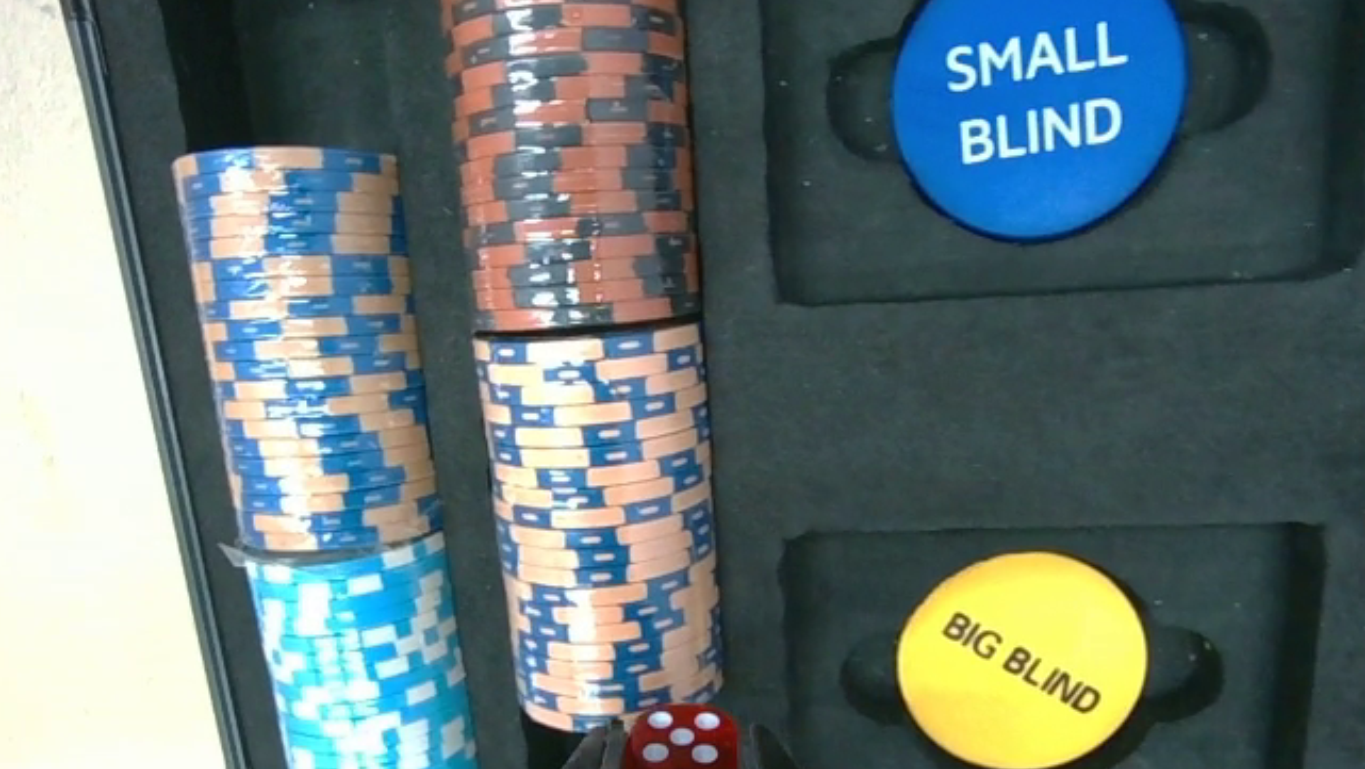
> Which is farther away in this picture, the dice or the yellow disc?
The yellow disc
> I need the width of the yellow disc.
0.048m
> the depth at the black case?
0.151m
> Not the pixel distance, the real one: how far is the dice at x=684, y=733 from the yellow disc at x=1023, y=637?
0.078m
